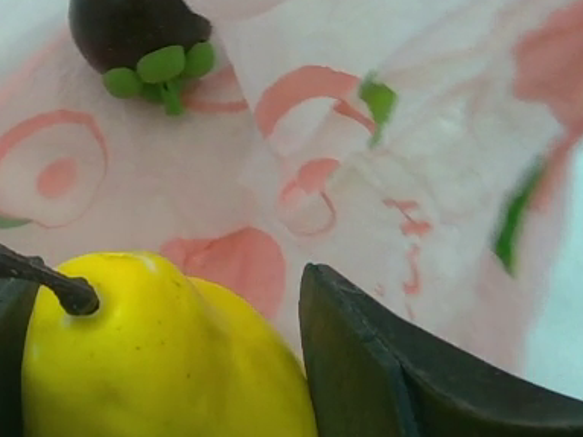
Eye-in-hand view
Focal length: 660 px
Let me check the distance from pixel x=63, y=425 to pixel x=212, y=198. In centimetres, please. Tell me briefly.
Roughly 18.6 cm.
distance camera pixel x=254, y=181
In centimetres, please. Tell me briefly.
Around 29.1 cm.
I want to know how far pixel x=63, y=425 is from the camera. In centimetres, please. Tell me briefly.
It's 10.5 cm away.
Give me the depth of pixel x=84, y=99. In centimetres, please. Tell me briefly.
It's about 31.1 cm away.
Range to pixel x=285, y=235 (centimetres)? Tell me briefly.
Its depth is about 27.9 cm.
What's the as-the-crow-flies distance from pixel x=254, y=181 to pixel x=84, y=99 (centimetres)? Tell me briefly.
Roughly 9.6 cm.
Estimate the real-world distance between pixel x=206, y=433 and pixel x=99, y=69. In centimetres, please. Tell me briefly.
23.5 cm
